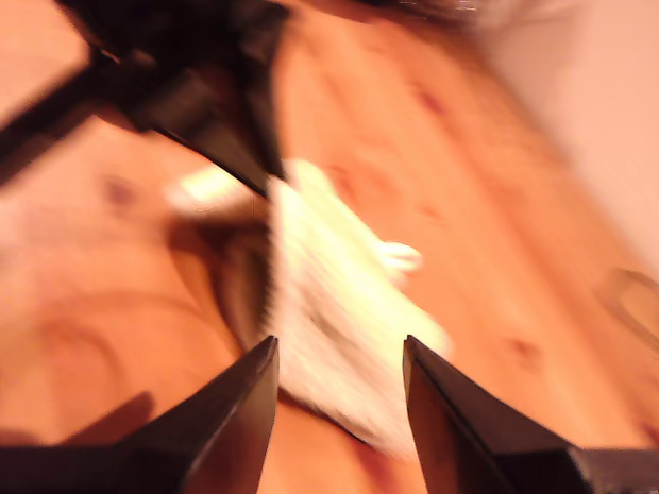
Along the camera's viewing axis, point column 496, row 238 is 48.8 centimeters out.
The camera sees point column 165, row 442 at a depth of 7.9 centimeters.
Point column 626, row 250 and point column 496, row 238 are 23.7 centimeters apart.
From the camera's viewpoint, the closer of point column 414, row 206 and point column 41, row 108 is point column 41, row 108.
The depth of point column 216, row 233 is 32.8 centimeters.
